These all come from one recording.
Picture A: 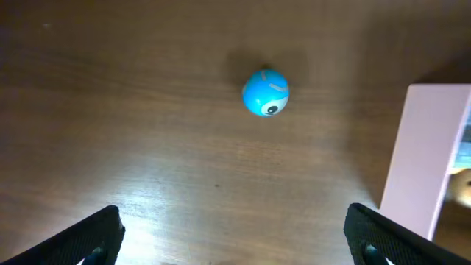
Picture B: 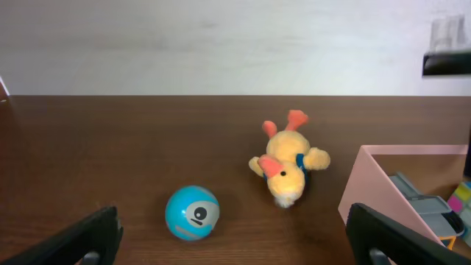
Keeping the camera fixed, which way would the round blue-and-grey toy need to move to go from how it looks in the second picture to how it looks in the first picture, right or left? Right.
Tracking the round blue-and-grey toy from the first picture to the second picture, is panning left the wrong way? No.
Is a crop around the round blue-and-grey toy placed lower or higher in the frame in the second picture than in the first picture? Lower.
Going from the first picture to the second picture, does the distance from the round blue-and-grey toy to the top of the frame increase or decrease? Increase.
